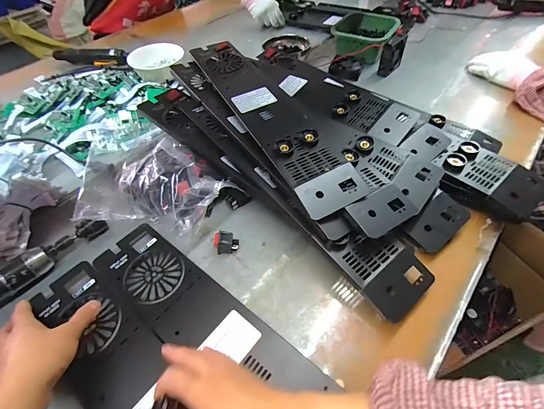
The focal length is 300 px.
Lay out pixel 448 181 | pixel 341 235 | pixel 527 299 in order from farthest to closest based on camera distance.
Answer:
pixel 527 299 → pixel 448 181 → pixel 341 235

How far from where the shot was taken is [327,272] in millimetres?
436

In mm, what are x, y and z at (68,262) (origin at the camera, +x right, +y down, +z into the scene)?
(-316, 89, 462)

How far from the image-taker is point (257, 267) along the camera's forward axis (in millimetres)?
441

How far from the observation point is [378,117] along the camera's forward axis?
0.542 meters

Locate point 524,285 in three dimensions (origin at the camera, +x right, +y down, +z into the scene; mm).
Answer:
(738, 235, 870)

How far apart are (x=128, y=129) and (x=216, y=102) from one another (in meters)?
0.219

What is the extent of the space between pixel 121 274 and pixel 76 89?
0.503 meters

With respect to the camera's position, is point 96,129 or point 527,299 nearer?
point 96,129

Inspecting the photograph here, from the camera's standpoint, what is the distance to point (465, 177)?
47.6 cm

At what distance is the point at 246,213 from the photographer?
1.665 feet

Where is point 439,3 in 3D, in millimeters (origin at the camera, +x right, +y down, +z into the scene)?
(593, -708, 1052)

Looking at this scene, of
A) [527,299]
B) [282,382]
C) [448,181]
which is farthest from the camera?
[527,299]

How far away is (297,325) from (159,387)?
17.6cm

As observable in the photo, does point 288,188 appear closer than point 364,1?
Yes

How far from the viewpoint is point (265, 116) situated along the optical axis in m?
0.514

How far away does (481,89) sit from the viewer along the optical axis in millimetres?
739

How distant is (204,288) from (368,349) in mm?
225

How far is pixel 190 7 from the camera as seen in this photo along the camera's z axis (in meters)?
1.229

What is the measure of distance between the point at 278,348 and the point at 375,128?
0.390 metres

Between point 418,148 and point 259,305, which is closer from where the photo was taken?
point 259,305

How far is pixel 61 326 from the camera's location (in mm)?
323

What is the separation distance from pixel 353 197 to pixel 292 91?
33.1 centimetres
